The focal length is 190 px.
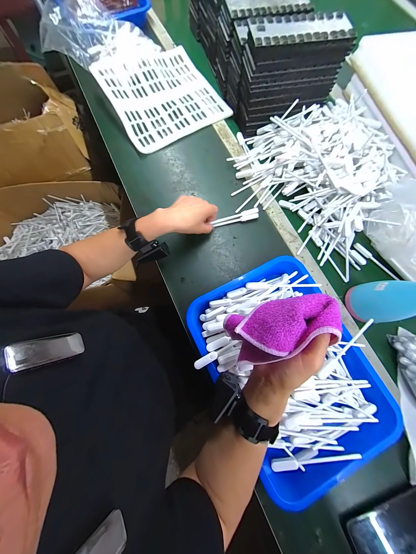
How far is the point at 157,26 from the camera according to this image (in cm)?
61.5

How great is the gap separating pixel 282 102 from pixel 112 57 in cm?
49.6

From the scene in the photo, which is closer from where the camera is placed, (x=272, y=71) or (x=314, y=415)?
(x=314, y=415)

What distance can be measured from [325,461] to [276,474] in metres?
0.08

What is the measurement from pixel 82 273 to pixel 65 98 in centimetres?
74.0

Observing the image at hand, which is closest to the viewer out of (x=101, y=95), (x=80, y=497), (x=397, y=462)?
(x=80, y=497)

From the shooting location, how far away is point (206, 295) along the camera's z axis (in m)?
0.37

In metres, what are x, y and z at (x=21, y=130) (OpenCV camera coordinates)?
(-0.567, -0.446, 0.563)

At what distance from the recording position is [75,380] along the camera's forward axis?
199 mm

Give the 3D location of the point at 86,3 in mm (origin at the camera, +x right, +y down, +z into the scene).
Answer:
(-341, -769, 520)

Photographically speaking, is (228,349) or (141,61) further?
(141,61)

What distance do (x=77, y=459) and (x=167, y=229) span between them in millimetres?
314

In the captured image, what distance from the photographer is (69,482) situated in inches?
5.93

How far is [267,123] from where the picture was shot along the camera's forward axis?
47.5 centimetres

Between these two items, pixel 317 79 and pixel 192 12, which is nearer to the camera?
pixel 317 79

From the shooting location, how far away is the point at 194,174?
487 millimetres

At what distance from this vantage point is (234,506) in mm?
247

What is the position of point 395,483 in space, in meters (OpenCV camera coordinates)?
(0.337, 0.372, 0.334)

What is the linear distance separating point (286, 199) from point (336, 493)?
60.6 centimetres

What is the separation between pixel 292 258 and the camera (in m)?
0.39

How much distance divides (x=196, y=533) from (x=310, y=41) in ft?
2.77

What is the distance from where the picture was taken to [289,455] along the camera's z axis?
322 mm

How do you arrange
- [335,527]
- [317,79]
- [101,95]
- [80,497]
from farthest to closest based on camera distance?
[101,95], [317,79], [335,527], [80,497]
